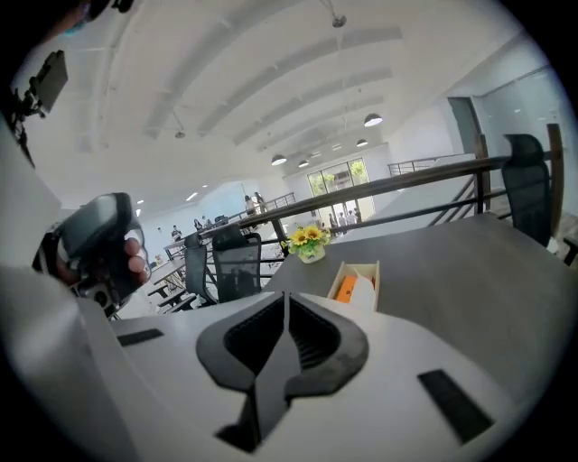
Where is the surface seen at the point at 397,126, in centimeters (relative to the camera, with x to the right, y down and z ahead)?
(371.8, -339.2, 317.7)

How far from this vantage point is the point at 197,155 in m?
3.600

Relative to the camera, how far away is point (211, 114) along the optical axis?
2.508m

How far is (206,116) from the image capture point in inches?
98.79

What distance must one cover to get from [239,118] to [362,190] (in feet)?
13.535

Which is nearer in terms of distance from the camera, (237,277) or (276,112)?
(237,277)

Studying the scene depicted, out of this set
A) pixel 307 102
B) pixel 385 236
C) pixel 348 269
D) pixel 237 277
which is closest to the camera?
pixel 348 269

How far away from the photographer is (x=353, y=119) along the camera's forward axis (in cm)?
420.7

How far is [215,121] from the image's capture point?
2.797m

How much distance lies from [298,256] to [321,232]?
22.6 cm

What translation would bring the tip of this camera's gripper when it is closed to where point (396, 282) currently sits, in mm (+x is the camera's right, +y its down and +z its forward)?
(352, 122, 236)

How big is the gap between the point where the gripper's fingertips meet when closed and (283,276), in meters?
0.563

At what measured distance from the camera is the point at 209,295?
1.143 meters

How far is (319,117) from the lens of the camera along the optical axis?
3.967m

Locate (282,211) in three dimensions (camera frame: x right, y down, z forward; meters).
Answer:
(-0.035, -0.112, 0.945)

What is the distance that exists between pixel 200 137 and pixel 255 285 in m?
4.250

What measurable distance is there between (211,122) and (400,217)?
14.208 ft

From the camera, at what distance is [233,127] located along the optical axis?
338.4cm

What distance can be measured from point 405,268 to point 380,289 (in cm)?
12.9

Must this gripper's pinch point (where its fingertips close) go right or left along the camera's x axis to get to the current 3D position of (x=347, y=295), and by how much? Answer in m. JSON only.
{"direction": "right", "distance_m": 0.161}

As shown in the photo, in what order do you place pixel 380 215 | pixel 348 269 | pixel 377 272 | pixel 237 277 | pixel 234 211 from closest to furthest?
1. pixel 377 272
2. pixel 348 269
3. pixel 237 277
4. pixel 380 215
5. pixel 234 211

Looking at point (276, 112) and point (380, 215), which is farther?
point (276, 112)

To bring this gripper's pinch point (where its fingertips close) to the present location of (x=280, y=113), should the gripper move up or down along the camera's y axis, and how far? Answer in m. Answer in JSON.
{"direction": "up", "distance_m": 3.494}

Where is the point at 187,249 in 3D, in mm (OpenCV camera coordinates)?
(-1169, 259, 1380)

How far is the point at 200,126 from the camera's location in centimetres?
271.8

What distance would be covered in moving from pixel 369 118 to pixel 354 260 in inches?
155.10

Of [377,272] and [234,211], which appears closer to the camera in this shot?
[377,272]
